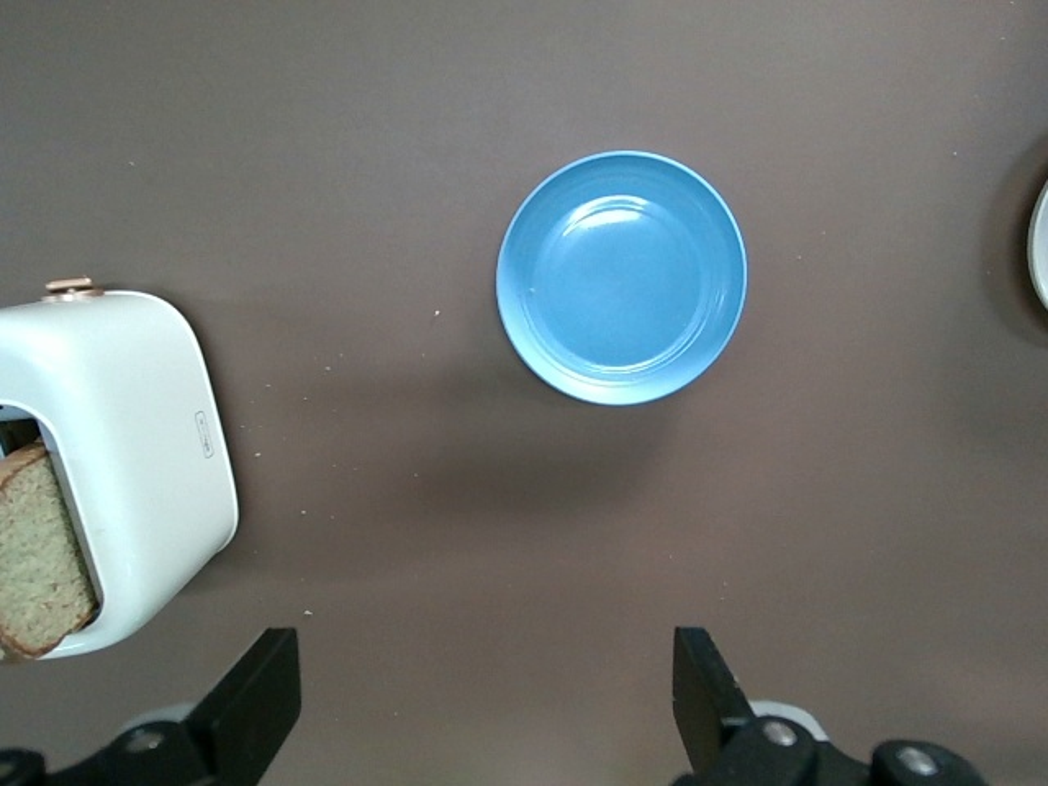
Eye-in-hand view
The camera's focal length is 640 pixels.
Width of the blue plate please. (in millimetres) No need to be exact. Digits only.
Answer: 197
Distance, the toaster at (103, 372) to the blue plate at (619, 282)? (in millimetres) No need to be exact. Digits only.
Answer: 370
